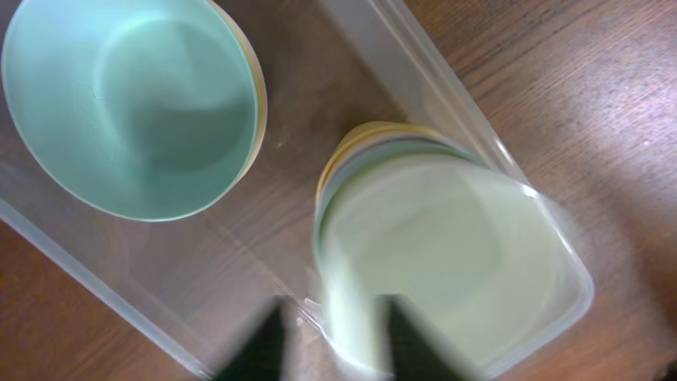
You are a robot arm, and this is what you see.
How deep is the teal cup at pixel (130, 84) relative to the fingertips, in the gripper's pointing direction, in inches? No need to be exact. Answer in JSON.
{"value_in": 6}
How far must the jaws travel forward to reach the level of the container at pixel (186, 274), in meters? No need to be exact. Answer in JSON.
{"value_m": 0.15}
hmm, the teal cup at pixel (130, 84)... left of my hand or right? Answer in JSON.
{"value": "left"}
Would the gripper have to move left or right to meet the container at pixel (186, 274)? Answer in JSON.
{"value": "left"}
